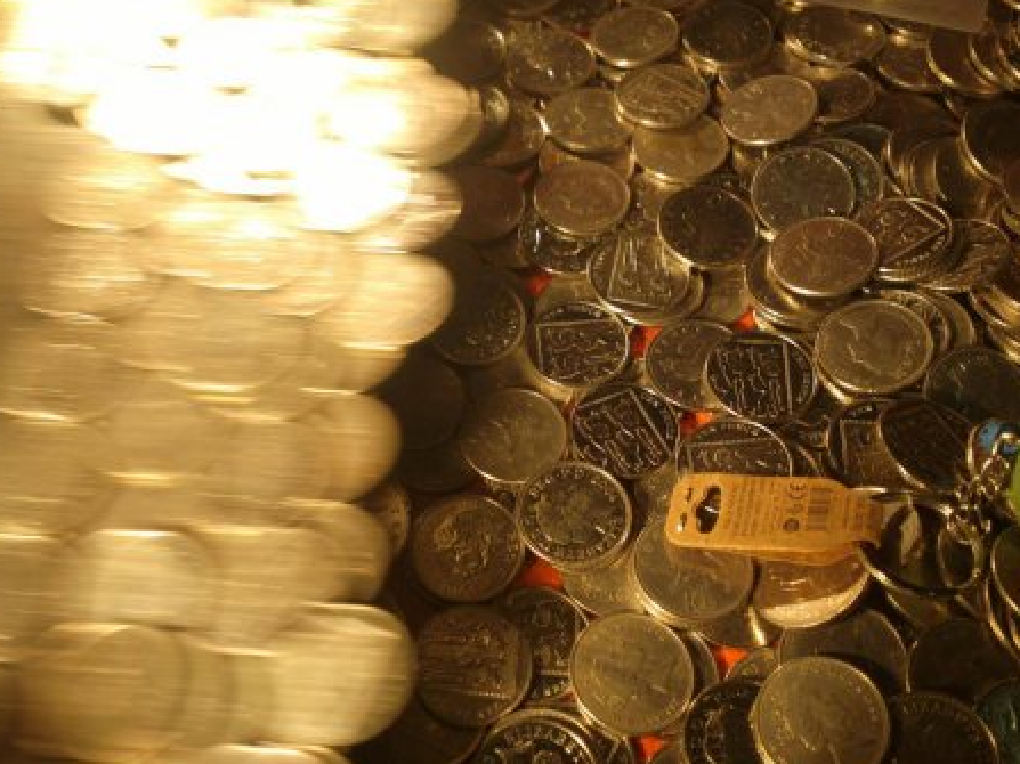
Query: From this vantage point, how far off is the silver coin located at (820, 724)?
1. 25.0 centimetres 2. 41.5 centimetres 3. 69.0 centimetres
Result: 1
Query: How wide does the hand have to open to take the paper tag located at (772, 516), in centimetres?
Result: 1.5 centimetres
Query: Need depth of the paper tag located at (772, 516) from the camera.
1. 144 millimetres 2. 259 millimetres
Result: 2
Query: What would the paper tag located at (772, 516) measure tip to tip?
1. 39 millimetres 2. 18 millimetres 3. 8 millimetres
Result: 1
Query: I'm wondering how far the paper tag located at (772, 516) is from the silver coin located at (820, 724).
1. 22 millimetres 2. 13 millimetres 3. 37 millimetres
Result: 3
